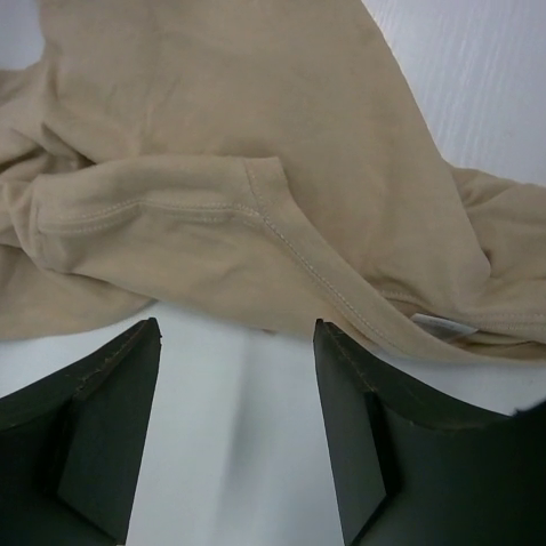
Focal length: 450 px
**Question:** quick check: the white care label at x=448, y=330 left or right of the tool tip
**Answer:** right

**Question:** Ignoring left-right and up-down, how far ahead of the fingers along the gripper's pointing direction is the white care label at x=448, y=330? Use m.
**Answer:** approx. 0.035 metres

